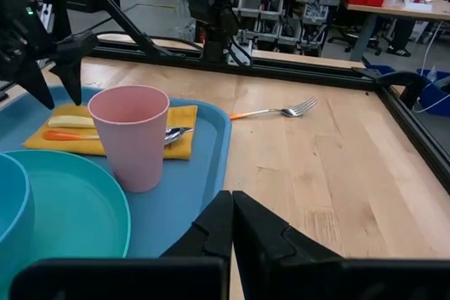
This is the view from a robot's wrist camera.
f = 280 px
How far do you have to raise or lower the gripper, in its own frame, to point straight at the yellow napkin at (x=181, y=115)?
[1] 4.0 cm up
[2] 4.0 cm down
[2] 4.0 cm down
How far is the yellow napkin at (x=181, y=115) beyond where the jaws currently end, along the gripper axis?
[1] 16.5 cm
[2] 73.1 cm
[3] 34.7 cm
[3] 34.7 cm
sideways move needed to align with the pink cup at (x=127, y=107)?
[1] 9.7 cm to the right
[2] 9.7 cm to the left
[2] 9.7 cm to the left
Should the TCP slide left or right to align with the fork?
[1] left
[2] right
[2] right
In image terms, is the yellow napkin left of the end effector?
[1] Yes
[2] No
[1] Yes
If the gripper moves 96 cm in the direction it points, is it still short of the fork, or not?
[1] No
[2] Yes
[1] No
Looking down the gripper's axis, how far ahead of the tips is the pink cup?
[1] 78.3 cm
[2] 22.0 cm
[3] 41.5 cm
[2] 22.0 cm
